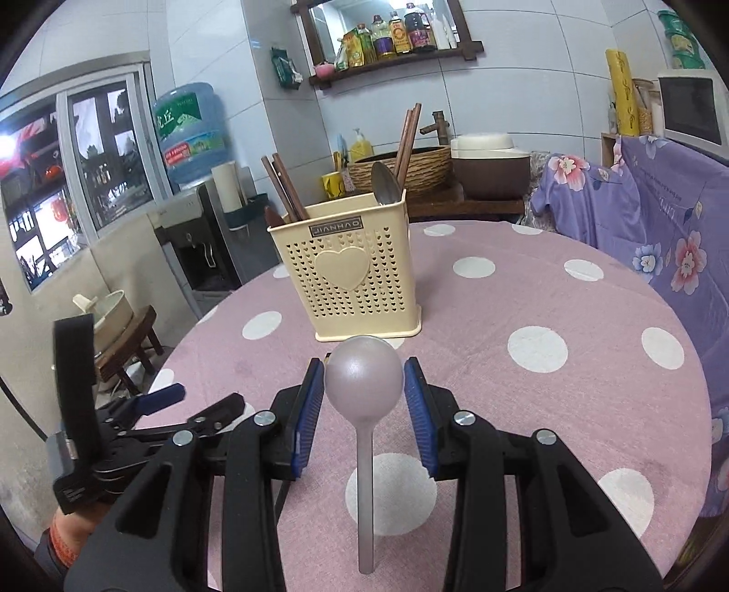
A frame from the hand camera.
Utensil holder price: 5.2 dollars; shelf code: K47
**Distance from camera to the metal spoon @ (386, 182): does it exceed 11 centimeters? Answer yes or no.**
Yes

**farther from camera: pixel (169, 262) or pixel (471, 383)?**
Pixel (169, 262)

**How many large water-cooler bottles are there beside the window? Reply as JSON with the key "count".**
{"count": 1}

**What depth does the camera see pixel (369, 151) at?**
About 114.1 centimeters

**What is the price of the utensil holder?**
The utensil holder costs 5.2 dollars.

**How distant is the metal spoon @ (386, 182) from pixel (169, 262)?**
About 110.0 centimeters

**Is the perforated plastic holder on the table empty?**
No, it has utensils standing in it.

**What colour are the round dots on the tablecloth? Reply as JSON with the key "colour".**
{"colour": "white"}

